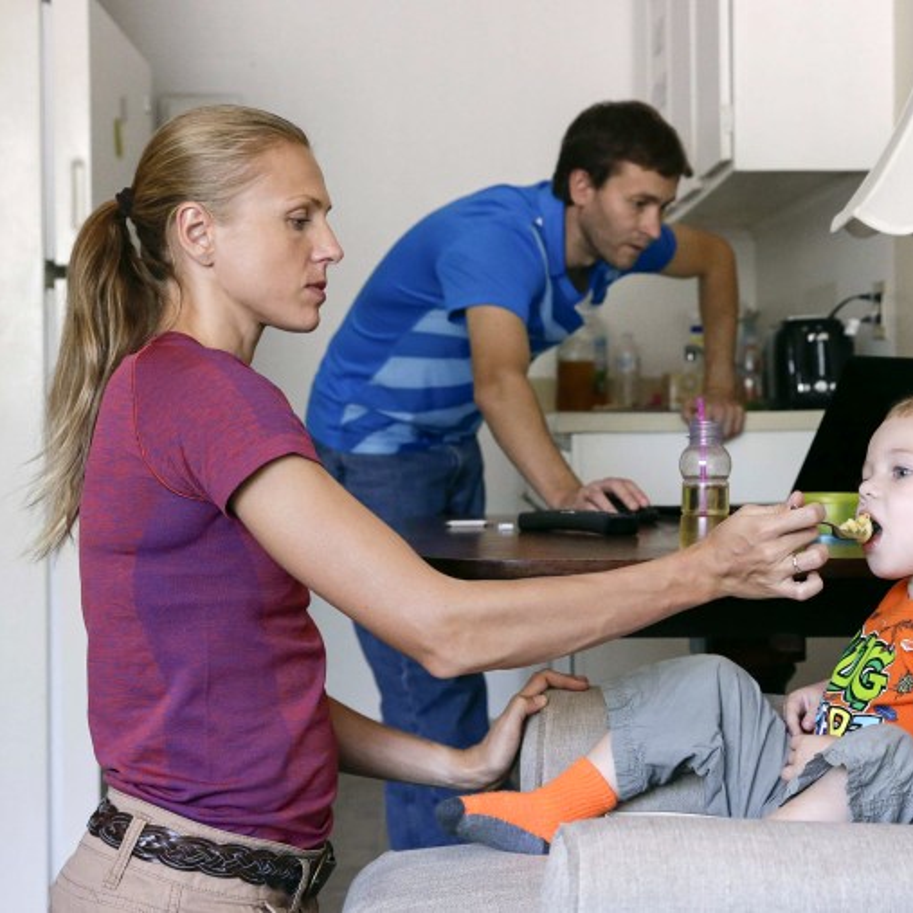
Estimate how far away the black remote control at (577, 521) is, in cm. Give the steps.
Edges: (516, 520), (639, 525)
Physical span across the line of sight ≈ 15.9 cm
Span in pixels = √((639 - 516)² + (525 - 520)²) = 123 px
Focal length ≈ 1530 px
Depth = focal length · physical span / span in pixels = 1530 · 15.9 / 123 = 197.8 cm
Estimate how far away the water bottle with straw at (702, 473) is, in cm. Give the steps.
Edges: (700, 397), (700, 540)
Physical span across the line of sight ≈ 18.4 cm
Span in pixels = 540 - 397 = 143 px
Depth = focal length · physical span / span in pixels = 1530 · 18.4 / 143 = 196.9 cm
